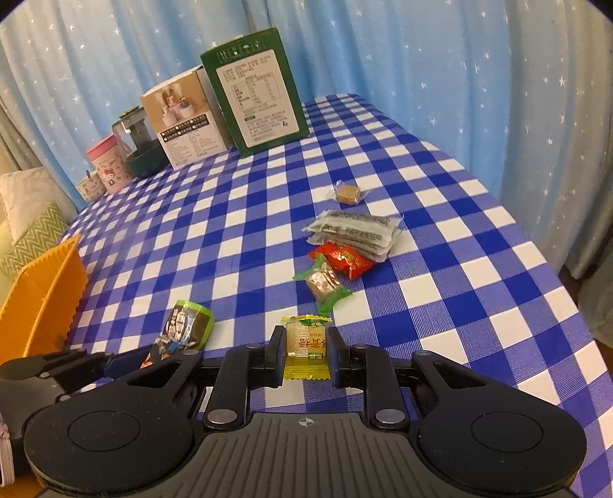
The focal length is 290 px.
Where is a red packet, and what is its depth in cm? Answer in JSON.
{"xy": [343, 258], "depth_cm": 23.2}
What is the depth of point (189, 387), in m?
0.074
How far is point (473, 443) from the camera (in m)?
0.043
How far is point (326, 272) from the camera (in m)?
0.223
